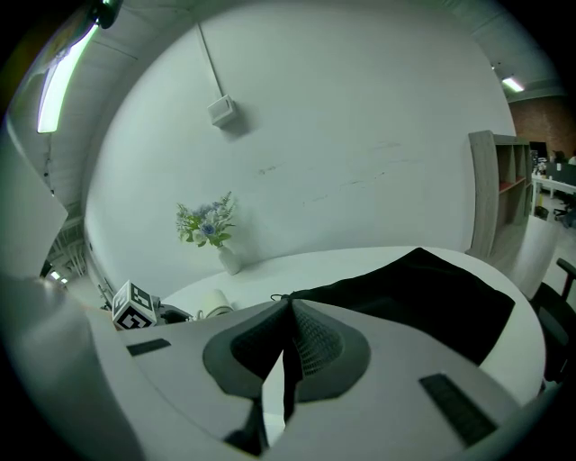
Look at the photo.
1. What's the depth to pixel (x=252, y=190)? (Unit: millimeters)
469 mm
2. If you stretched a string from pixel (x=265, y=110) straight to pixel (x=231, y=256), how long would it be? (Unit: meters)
0.564 m
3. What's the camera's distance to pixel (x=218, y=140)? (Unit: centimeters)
41.8 cm
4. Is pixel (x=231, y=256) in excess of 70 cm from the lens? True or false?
False
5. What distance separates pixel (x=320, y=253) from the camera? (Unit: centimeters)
46.5 cm
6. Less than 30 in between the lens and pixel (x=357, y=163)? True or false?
True
